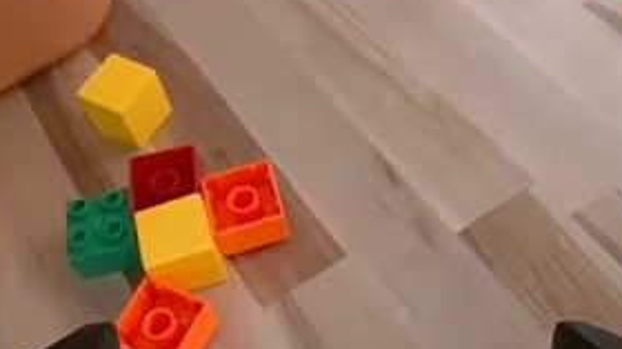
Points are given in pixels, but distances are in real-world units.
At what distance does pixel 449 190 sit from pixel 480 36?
9.5 centimetres

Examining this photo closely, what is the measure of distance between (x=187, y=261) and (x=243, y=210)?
3.3 cm

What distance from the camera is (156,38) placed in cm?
41.0

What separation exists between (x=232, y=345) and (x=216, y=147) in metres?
0.106

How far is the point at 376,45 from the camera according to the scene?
38.4 cm

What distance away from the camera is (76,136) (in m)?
0.376

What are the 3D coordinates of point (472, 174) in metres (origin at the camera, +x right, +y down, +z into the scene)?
(0.072, 0.001, 0.331)

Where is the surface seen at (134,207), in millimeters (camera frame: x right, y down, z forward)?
(-79, 15, 317)

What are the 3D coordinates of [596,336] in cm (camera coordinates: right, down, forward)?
(4.0, 2.3, 10.0)

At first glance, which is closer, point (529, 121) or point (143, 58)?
point (529, 121)

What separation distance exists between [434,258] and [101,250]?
0.145 m

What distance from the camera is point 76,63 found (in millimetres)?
408

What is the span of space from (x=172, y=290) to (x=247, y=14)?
185 mm

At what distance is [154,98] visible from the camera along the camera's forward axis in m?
0.360

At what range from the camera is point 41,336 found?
31.1 cm

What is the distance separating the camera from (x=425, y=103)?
1.176ft

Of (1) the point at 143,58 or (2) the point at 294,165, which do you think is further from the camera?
(1) the point at 143,58

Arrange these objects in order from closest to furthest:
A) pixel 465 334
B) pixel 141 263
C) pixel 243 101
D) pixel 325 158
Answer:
pixel 465 334, pixel 141 263, pixel 325 158, pixel 243 101

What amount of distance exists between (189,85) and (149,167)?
0.071 metres

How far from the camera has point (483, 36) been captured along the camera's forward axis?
0.378m

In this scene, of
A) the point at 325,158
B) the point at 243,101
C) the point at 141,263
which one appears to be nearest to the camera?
the point at 141,263

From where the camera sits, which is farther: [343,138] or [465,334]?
[343,138]

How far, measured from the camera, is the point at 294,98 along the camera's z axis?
1.218 feet
